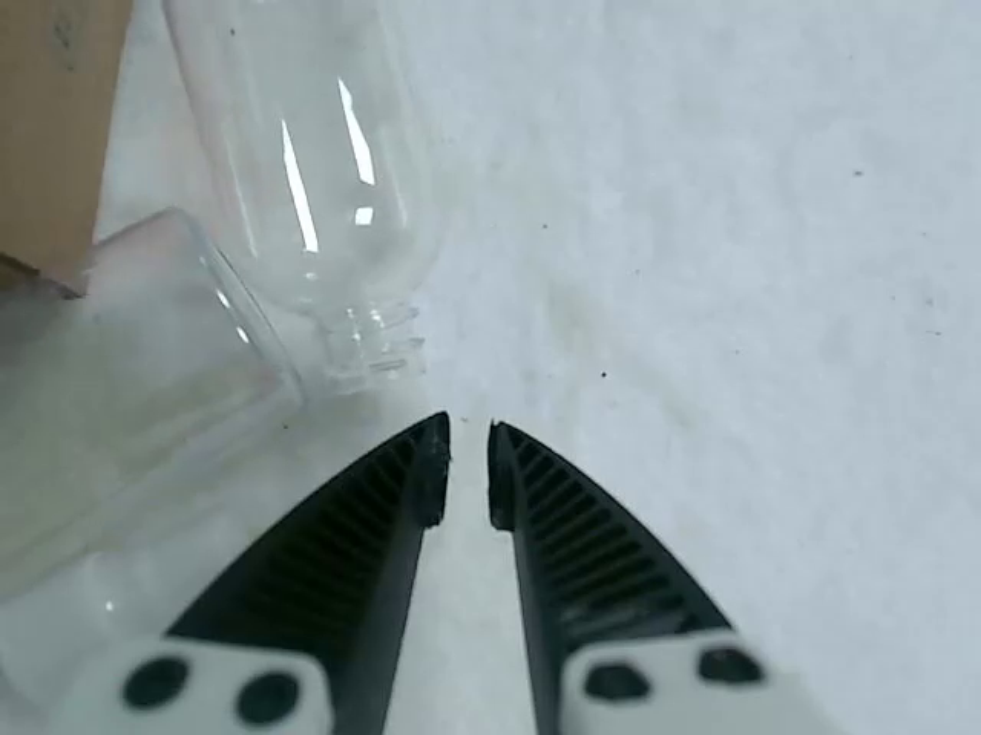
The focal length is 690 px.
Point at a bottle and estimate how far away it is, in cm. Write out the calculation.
Position in the image: (308, 129)
Opposite edges: (218, 205), (423, 159)
Apparent size = √((423 - 218)² + (205 - 159)²) = 210 px
Physical size ≈ 4.9 cm
Depth = focal length × physical size / apparent size = 690 × 4.9 / 210 = 16.1 cm
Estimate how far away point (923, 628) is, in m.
0.181
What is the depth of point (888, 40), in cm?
20.2
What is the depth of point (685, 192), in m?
0.181
